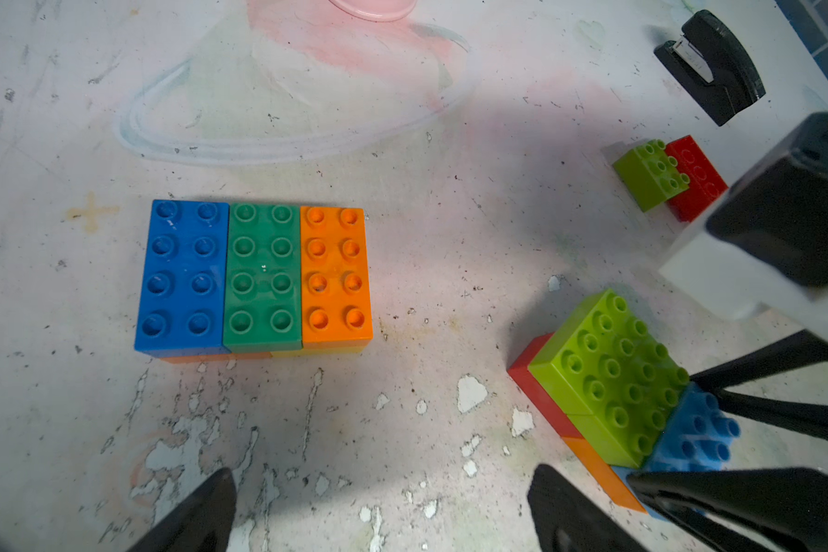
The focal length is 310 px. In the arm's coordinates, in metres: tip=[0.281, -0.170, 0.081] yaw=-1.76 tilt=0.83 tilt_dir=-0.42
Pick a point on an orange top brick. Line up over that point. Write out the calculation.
Orange top brick: pixel (336, 275)
Spot straight below the gripper: (349, 444)
Gap right in the picture ≈ -0.014 m
Gap up in the picture ≈ 0.072 m
Picture right, in the arm's axes = (cos(yaw), sin(yaw)) = (cos(-1.76), sin(-1.76)) = (-0.188, -0.982)
Picture up, in the arm's axes = (-sin(yaw), cos(yaw)) = (0.982, -0.188)
Move = gap right * picture right + gap up * picture up = -0.014 * (-0.188, -0.982) + 0.072 * (0.982, -0.188) = (0.073, 0.000) m
Goal = tip + move = (0.281, -0.170) + (0.073, 0.000) = (0.354, -0.170) m
Distance to move = sqrt(0.073^2 + 0.000^2) = 0.073 m
Already lined up (within 0.02 m)? 0.073 >= 0.02, so no
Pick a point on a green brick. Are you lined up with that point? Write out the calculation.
Green brick: pixel (261, 279)
Spot straight below the gripper: (349, 444)
Gap right in the picture ≈ -0.047 m
Gap up in the picture ≈ 0.067 m
Picture right, in the arm's axes = (cos(yaw), sin(yaw)) = (cos(-1.76), sin(-1.76)) = (-0.188, -0.982)
Picture up, in the arm's axes = (-sin(yaw), cos(yaw)) = (0.982, -0.188)
Move = gap right * picture right + gap up * picture up = -0.047 * (-0.188, -0.982) + 0.067 * (0.982, -0.188) = (0.075, 0.034) m
Goal = tip + move = (0.281, -0.170) + (0.075, 0.034) = (0.356, -0.136) m
Distance to move = sqrt(0.075^2 + 0.034^2) = 0.082 m
Lined up (within 0.02 m)? 0.082 >= 0.02, so no
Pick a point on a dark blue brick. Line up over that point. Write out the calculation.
Dark blue brick: pixel (182, 275)
Spot straight below the gripper: (349, 444)
Gap right in the picture ≈ -0.079 m
Gap up in the picture ≈ 0.067 m
Picture right, in the arm's axes = (cos(yaw), sin(yaw)) = (cos(-1.76), sin(-1.76)) = (-0.188, -0.982)
Picture up, in the arm's axes = (-sin(yaw), cos(yaw)) = (0.982, -0.188)
Move = gap right * picture right + gap up * picture up = -0.079 * (-0.188, -0.982) + 0.067 * (0.982, -0.188) = (0.081, 0.065) m
Goal = tip + move = (0.281, -0.170) + (0.081, 0.065) = (0.362, -0.105) m
Distance to move = sqrt(0.081^2 + 0.065^2) = 0.104 m
Already lined up (within 0.02 m)? 0.104 >= 0.02, so no
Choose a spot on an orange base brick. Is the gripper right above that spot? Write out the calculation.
Orange base brick: pixel (602, 473)
Spot straight below the gripper: (349, 444)
Gap right in the picture ≈ 0.139 m
Gap up in the picture ≈ -0.016 m
Picture right, in the arm's axes = (cos(yaw), sin(yaw)) = (cos(-1.76), sin(-1.76)) = (-0.188, -0.982)
Picture up, in the arm's axes = (-sin(yaw), cos(yaw)) = (0.982, -0.188)
Move = gap right * picture right + gap up * picture up = 0.139 * (-0.188, -0.982) + (-0.016) * (0.982, -0.188) = (-0.042, -0.133) m
Goal = tip + move = (0.281, -0.170) + (-0.042, -0.133) = (0.239, -0.303) m
Distance to move = sqrt((-0.042)^2 + (-0.133)^2) = 0.139 m
Lined up (within 0.02 m)? 0.139 >= 0.02, so no
